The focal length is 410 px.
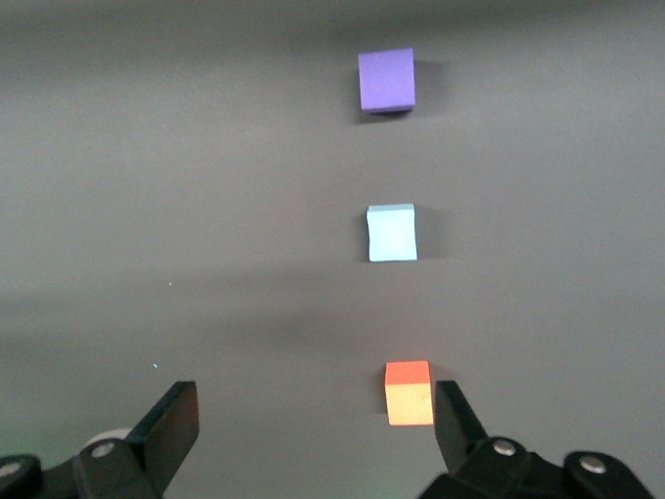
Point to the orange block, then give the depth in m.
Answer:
(408,393), 0.543 m

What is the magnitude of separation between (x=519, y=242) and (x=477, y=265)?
0.06 meters

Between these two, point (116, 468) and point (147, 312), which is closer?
point (116, 468)

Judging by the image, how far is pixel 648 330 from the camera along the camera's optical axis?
20.92 inches

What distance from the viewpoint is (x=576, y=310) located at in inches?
21.27

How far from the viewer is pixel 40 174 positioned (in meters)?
0.62

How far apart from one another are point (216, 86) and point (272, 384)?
448 millimetres

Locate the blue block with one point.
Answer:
(392, 233)

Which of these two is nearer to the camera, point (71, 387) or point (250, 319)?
point (250, 319)

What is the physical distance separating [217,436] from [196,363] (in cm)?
13.8

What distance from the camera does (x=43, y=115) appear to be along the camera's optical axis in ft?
1.95

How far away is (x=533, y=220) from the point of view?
1.715 feet

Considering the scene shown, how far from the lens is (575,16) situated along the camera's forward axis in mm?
464

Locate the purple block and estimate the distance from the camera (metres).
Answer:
(386,80), 0.458 metres

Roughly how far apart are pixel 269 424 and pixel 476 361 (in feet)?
1.13

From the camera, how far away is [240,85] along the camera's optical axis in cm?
54.1

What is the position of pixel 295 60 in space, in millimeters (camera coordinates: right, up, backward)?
(-48, 244, -523)

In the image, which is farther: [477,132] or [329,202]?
[329,202]

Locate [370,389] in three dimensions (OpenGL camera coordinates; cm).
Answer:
(5.8, -21.4, -61.6)

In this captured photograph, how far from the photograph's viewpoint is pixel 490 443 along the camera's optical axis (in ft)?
0.35
